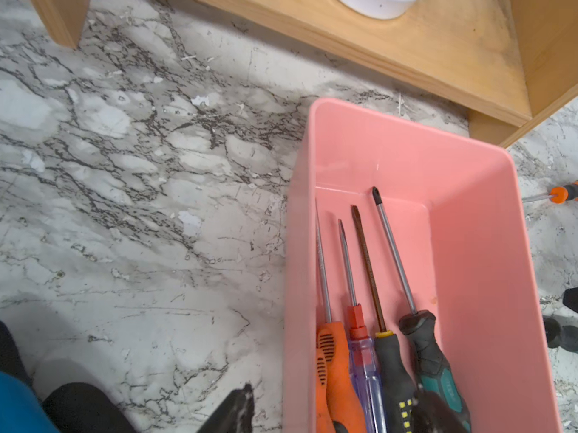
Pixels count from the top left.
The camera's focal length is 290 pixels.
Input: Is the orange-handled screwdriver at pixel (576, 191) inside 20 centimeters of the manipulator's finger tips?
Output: No.
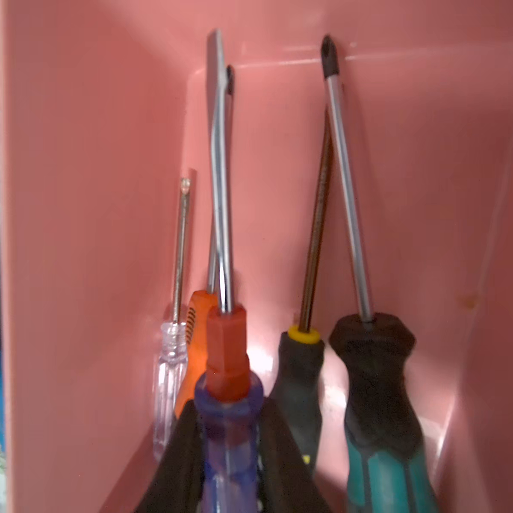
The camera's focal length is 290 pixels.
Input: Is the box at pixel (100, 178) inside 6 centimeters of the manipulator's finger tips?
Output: No.
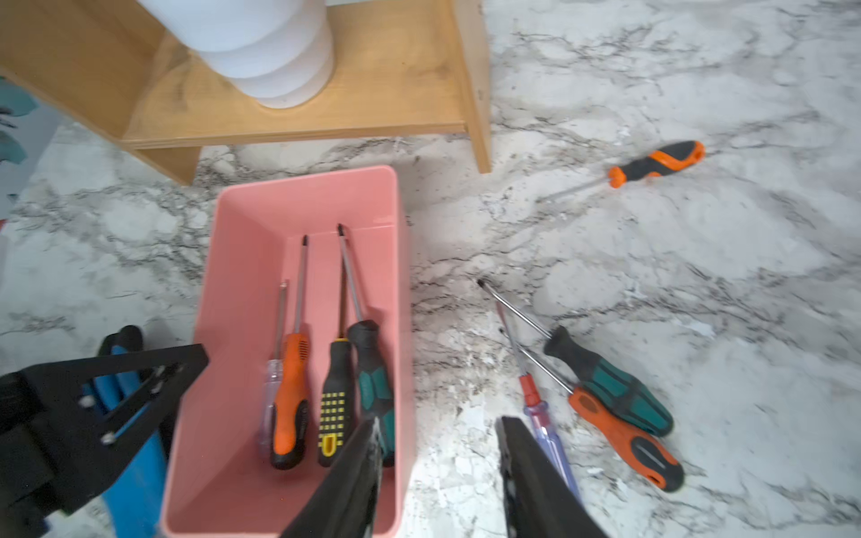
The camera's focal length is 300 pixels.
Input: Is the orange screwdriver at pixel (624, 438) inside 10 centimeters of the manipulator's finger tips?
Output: No.
